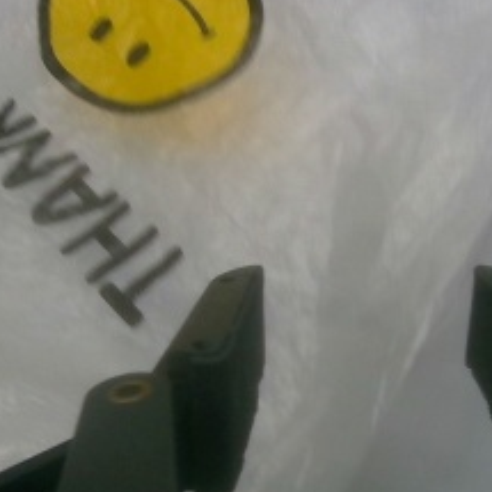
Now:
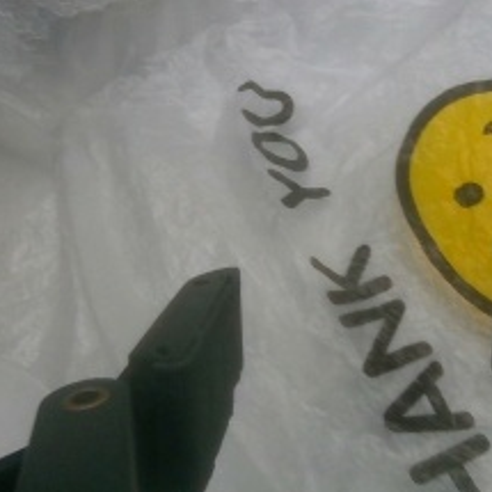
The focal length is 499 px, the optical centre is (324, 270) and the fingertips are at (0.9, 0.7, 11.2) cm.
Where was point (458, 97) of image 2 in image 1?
out of view
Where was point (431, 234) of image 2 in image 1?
[70, 72]
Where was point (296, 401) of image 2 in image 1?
out of view
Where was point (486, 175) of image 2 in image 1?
[111, 6]
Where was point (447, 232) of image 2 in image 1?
[84, 65]
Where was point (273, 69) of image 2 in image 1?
out of view
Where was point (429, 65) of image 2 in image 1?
out of view
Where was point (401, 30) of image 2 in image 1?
out of view
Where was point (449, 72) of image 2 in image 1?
out of view
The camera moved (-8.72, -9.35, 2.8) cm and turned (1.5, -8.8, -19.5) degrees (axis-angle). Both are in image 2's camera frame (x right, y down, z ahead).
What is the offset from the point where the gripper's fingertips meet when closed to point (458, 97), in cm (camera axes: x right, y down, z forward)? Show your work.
In image 1: out of view, so can't triangulate
Depth by eye ≈ 23.5 cm
Right of the camera = (x − centre x) × depth / focal length = (458 − 324) × 23.5 / 499 = 6.3 cm
Down from the camera = (y − centre y) × depth / focal length = (97 − 270) × 23.5 / 499 = -8.1 cm
From the fingertips = (right, down, depth) − fingertips = (6.3, -8.1, 23.5) − (0.9, 0.7, 11.2) = (5.4, -8.8, 12.3) cm
Would the fingertips close on that exact spot? no
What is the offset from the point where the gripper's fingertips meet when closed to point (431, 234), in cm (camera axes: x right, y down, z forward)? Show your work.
In image 1: (70, 72)
Lens distortion: small
Without the rotation = (70, 72) rotated by (-1.5, 8.8, 19.5) degrees = (232, 40)
Disparity in x = 232 − 431 = -199 px
Pixels from centre = 232 − 324 = -92 px
Depth = (focal length × move right − pixels from centre × move ahead) / disparity = (499 × (-8.72) − (-92) × 2.8) / (-199) = (-4351.28 − (-257.6)) / (-199) = -4093.68 / (-199) = 20.6 cm
Right of the camera = (x − centre x) × depth / focal length = (431 − 324) × 20.6 / 499 = 4.4 cm
Down from the camera = (y − centre y) × depth / focal length = (234 − 270) × 20.6 / 499 = -1.5 cm
From the fingertips = (right, down, depth) − fingertips = (4.4, -1.5, 20.6) − (0.9, 0.7, 11.2) = (3.5, -2.2, 9.4) cm
Would the fingertips close on that exact spot? no
